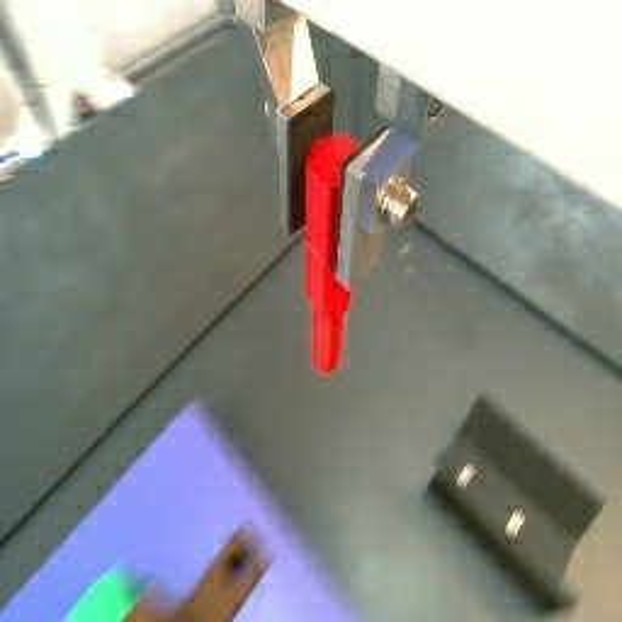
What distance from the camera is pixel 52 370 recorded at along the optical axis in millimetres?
371

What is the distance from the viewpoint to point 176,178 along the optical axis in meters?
0.431

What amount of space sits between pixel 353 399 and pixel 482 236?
0.241 metres

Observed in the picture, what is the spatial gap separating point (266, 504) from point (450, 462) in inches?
7.39

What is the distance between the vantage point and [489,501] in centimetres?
35.8

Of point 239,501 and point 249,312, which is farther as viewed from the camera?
point 249,312

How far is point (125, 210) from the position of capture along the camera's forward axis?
403mm

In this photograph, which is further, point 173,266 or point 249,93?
point 249,93

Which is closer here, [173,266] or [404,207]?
[404,207]

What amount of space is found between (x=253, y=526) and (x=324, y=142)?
9.77 inches

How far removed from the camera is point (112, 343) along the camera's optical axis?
39.9 cm

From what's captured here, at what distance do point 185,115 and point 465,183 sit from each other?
0.356 metres

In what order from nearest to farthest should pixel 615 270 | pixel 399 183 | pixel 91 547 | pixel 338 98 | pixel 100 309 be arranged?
1. pixel 399 183
2. pixel 91 547
3. pixel 100 309
4. pixel 615 270
5. pixel 338 98

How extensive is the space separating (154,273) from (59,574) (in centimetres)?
22.7

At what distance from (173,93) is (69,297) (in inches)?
7.95

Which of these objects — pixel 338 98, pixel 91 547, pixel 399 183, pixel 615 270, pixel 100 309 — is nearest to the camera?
pixel 399 183

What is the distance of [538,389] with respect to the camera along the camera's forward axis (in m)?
0.417

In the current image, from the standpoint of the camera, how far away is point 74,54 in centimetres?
46.5

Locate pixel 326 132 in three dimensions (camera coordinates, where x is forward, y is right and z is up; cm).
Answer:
(14.3, 0.9, 5.1)

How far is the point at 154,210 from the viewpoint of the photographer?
0.419 metres

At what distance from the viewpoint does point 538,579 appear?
0.298 meters

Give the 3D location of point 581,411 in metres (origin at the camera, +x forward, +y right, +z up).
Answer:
(0.403, 0.298, -0.079)

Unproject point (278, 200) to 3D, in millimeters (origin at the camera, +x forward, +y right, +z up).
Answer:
(504, -34, 112)
